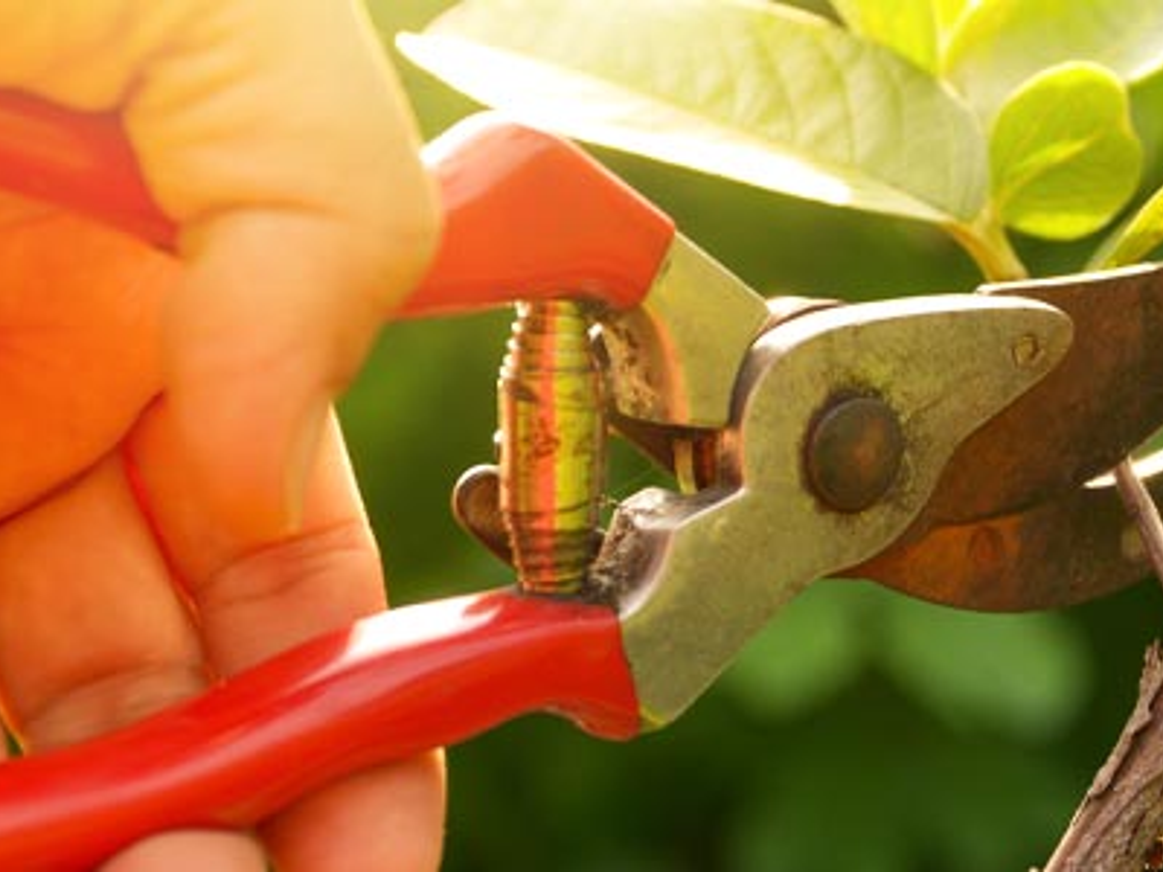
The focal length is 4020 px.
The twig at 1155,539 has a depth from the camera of 45.3 cm.
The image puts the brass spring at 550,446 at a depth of 41.3 cm.
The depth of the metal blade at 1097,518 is 46.1 cm.
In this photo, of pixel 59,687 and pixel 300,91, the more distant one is pixel 59,687.
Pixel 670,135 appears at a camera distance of 43.3 cm.
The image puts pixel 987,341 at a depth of 43.1 cm.
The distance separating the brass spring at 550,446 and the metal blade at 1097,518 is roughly 7.5 cm.
